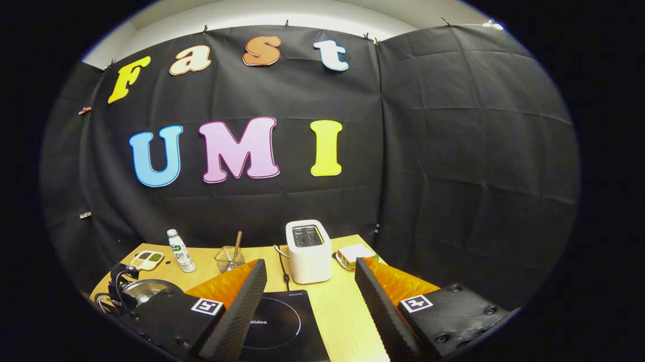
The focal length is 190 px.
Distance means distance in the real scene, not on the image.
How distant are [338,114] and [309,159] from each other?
1.125 ft

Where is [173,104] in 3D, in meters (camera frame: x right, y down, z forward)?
(-0.758, -0.454, 0.622)

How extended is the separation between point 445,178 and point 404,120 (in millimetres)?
450

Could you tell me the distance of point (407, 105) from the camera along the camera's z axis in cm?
91.1

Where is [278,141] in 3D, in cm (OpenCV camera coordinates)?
(-21.7, -22.8, 87.5)

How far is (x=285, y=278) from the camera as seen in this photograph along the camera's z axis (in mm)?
511

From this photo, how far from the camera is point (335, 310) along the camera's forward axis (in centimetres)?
37.0

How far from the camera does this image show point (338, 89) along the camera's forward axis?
0.95m

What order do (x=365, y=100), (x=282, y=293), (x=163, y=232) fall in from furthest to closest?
1. (x=365, y=100)
2. (x=163, y=232)
3. (x=282, y=293)

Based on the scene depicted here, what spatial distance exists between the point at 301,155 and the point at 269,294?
0.74 meters

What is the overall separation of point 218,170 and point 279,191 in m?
0.34

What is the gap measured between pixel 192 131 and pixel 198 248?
0.65 m

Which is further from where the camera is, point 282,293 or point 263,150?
point 263,150

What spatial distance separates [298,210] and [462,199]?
2.798 feet

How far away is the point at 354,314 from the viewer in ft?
1.13

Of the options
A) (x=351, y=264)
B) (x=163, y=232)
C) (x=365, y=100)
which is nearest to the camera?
(x=351, y=264)

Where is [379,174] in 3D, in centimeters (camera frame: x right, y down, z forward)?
(36.9, -4.5, 112.7)

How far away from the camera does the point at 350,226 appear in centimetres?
108.5

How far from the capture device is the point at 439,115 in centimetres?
74.7

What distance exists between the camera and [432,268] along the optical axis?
0.78 metres

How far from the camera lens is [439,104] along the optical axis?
28.71 inches

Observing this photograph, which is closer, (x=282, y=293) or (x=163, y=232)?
(x=282, y=293)

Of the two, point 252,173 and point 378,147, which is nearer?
point 252,173
